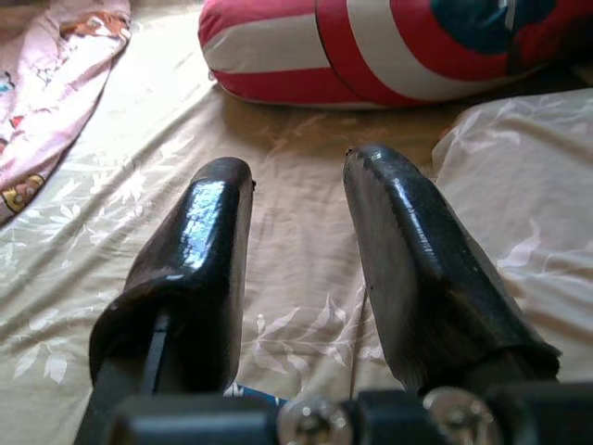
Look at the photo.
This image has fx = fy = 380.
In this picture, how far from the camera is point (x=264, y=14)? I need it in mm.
about 568 millimeters
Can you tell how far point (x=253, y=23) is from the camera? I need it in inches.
about 22.7 inches
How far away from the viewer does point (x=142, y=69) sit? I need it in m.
about 0.870 meters
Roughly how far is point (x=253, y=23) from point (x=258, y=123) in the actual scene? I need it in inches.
about 6.5 inches
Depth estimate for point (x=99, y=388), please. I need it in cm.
about 6.2 centimeters
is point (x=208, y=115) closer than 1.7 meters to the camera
yes
